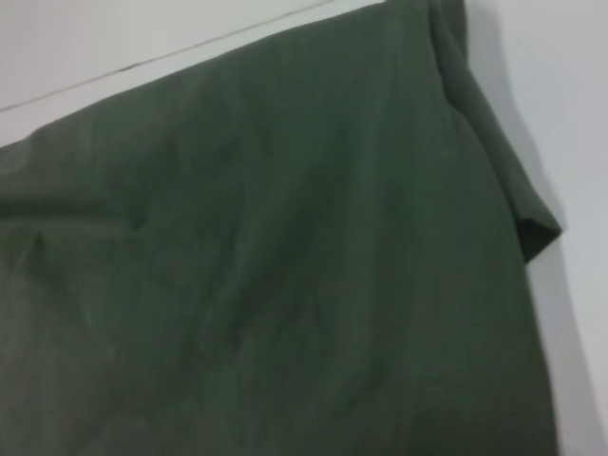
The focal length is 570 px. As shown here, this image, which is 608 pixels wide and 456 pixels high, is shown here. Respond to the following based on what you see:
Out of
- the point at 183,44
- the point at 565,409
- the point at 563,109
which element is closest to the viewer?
the point at 565,409

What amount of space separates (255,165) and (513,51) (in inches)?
5.19

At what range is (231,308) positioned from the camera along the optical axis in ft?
0.836

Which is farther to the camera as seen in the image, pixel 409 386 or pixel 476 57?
pixel 476 57

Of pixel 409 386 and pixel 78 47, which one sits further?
pixel 78 47

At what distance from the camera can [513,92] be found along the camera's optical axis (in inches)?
10.07

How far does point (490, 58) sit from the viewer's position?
0.268 metres

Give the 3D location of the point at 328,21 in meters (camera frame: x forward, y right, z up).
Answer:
(0.299, 0.009, 0.108)

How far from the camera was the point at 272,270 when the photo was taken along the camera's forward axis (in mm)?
256

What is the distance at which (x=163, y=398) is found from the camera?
0.255m

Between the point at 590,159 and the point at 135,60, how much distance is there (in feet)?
0.926

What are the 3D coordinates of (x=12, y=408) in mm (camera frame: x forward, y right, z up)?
(293, -150, -90)

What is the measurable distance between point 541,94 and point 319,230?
0.112 meters

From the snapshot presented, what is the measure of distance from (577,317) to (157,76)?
279mm

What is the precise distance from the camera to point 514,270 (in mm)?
221

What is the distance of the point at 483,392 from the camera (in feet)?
0.667

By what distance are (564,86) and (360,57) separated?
0.096 metres

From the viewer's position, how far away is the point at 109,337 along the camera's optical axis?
0.914 feet

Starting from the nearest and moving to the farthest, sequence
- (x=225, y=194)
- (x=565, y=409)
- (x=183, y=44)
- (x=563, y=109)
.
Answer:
1. (x=565, y=409)
2. (x=563, y=109)
3. (x=225, y=194)
4. (x=183, y=44)

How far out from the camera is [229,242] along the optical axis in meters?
0.275

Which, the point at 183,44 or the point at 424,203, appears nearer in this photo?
the point at 424,203

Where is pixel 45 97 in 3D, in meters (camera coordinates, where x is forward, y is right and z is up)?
(0.402, -0.183, 0.092)

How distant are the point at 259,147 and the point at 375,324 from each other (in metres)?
0.113
